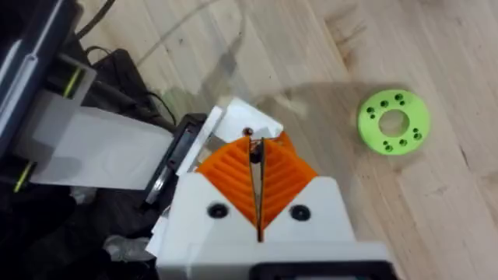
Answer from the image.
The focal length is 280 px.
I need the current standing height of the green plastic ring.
The green plastic ring stands 21 mm high.
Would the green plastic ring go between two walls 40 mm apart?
no
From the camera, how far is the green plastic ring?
Measured from the camera, the green plastic ring is 371 mm away.
